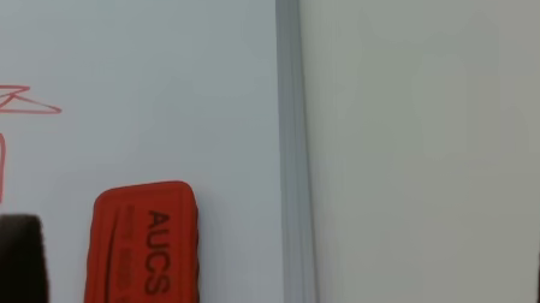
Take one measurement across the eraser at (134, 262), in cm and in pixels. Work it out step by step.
Physical size ≈ 5.9 cm
Edge pixels: (87, 262), (197, 262)
Size in pixels = 197 − 87 = 110 px
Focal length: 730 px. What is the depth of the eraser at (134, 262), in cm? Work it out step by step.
Depth = focal length × physical size / size in pixels = 730 × 5.9 / 110 = 39.2 cm
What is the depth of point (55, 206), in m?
0.437
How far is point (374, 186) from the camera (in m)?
0.436
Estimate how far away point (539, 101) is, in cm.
47.5
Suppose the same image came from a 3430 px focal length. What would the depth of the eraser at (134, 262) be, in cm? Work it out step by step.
Depth = focal length × physical size / size in pixels = 3430 × 5.9 / 110 = 184.0 cm
